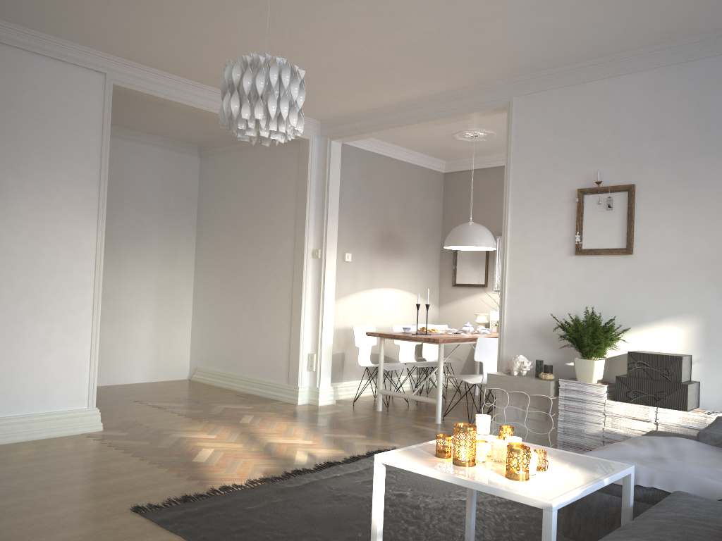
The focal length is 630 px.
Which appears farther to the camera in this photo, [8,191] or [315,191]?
[315,191]

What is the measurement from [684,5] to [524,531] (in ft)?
9.69

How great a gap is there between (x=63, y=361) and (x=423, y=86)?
3429 mm

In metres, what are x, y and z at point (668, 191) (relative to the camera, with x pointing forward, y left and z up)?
(4.01, -1.97, 0.57)

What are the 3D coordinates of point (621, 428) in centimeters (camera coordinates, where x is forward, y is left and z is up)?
(390, -162, -92)

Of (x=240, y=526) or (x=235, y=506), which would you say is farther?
(x=235, y=506)

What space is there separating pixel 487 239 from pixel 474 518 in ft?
12.3

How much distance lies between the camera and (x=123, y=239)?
6.86m

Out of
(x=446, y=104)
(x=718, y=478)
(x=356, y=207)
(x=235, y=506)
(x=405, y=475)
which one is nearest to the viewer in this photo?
(x=718, y=478)

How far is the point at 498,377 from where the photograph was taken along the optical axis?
4440 mm

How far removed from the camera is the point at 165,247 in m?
7.23

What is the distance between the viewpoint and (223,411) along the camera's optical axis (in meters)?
5.61

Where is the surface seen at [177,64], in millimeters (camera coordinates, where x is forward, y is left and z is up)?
(4745, 1394, 1640)

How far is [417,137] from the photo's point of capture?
6.58 metres

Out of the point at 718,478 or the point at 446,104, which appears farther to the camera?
the point at 446,104

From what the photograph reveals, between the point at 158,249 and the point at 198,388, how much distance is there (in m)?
1.67

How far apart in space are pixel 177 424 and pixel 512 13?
3840 mm

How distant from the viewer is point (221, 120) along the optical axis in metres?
2.56

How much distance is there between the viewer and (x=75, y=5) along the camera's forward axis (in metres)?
3.81

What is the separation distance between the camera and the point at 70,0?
374cm

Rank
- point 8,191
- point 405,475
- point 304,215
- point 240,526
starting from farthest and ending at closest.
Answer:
point 304,215 → point 8,191 → point 405,475 → point 240,526

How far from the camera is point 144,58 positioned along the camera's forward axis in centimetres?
466

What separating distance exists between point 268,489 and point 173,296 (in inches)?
170
